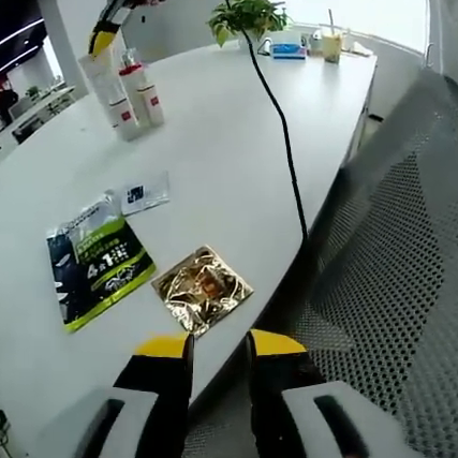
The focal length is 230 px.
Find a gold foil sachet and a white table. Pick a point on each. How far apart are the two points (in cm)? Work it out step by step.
Gold foil sachet: pixel (203, 290), depth ≈ 18.0 cm
White table: pixel (217, 141), depth ≈ 31.7 cm
Gap across the image ≈ 18.0 cm
Depth gap = 31.7 - 18.0 = 13.7 cm
Distance = sqrt(gap across the image^2 + depth gap^2) = sqrt(18.0^2 + 13.7^2) = 22.6 cm
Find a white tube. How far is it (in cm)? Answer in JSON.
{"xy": [101, 78], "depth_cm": 28.8}
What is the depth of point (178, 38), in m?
2.143
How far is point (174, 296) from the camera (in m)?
0.180
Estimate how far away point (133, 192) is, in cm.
27.2
